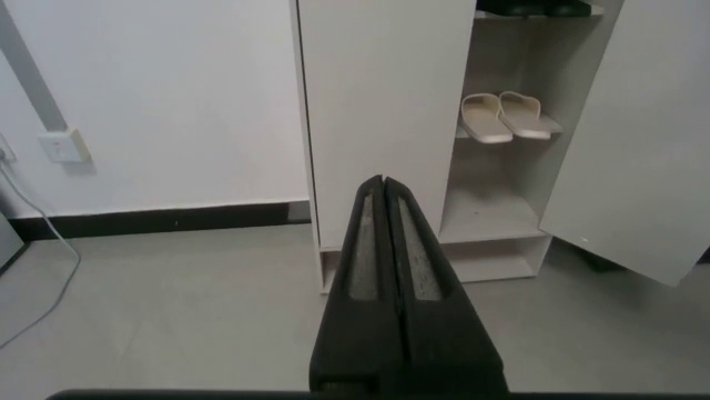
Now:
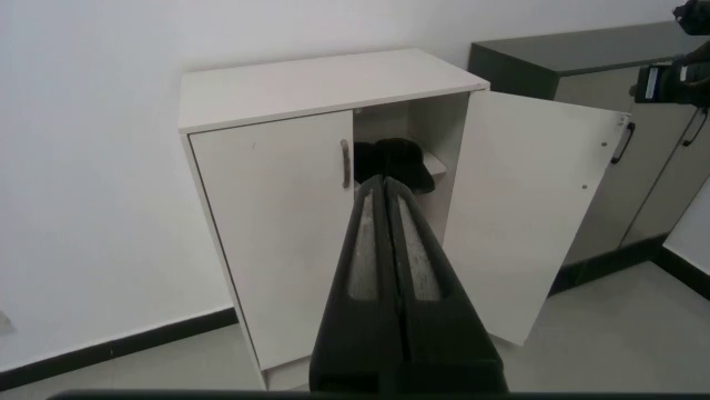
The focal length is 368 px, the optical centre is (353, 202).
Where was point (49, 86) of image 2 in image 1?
out of view
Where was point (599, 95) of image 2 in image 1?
out of view
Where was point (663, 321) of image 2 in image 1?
out of view
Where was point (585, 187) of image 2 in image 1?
out of view
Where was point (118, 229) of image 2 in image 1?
[199, 68]
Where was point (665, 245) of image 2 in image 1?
out of view
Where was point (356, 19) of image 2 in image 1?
out of view
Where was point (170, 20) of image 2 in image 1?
out of view
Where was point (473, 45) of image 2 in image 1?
out of view
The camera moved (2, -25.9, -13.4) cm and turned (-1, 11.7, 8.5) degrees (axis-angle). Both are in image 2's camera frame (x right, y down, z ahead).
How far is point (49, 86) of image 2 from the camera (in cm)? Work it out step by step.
In image 1: out of view, so can't triangulate
Depth ≈ 57.2 cm
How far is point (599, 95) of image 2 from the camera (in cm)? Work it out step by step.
In image 1: out of view, so can't triangulate
Depth ≈ 65.4 cm
